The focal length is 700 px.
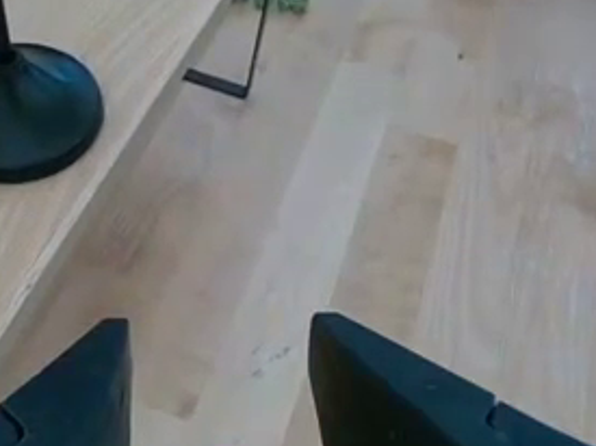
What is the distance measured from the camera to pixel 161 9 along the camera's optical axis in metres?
0.310

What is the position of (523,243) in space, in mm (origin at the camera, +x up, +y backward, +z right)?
(-13, -466, 134)

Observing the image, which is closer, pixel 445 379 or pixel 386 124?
pixel 445 379

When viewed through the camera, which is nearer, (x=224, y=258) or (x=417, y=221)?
(x=224, y=258)

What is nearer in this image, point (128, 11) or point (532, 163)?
point (128, 11)

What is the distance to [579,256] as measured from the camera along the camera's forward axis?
469 millimetres

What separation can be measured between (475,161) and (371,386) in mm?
432

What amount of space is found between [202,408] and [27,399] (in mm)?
297

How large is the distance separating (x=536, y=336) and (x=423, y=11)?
0.286 m

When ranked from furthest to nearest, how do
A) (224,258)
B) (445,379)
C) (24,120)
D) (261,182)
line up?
(261,182) → (224,258) → (24,120) → (445,379)

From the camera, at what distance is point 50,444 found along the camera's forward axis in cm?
6.3

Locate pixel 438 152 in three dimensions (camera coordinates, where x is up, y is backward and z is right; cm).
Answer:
(4.7, -50.0, 9.1)

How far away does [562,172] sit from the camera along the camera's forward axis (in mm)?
510

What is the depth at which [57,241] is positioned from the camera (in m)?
0.230

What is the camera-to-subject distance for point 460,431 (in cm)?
7.2

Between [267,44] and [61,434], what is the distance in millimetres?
495

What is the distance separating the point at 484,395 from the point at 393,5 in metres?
0.546

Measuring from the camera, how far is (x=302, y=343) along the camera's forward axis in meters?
0.394

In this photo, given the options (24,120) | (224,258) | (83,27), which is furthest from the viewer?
(224,258)

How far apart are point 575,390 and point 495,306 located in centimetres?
5.9

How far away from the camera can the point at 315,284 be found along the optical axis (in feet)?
1.369

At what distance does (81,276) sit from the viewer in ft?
1.275

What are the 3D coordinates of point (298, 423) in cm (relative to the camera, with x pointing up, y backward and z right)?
(-10.2, -36.6, -0.2)
